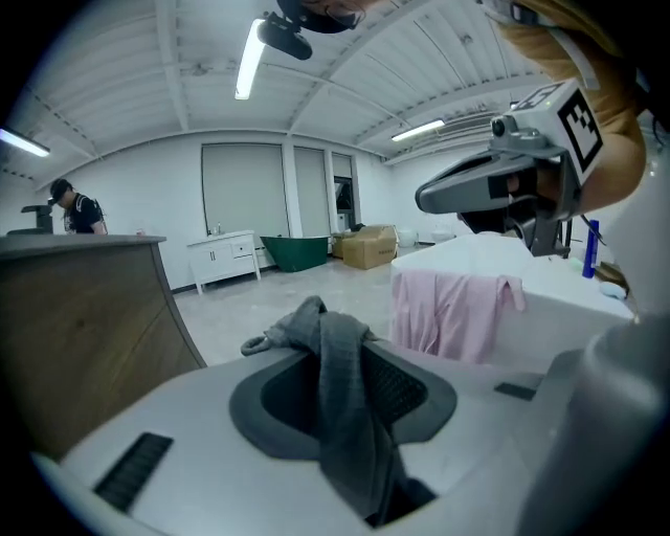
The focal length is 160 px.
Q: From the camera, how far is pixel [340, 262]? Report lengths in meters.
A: 3.053
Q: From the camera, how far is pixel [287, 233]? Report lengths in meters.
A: 3.181
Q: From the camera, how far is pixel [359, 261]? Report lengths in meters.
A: 2.488
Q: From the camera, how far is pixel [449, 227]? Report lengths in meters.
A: 3.366
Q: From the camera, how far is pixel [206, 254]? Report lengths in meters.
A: 1.908
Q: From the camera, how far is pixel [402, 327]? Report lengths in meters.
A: 0.464
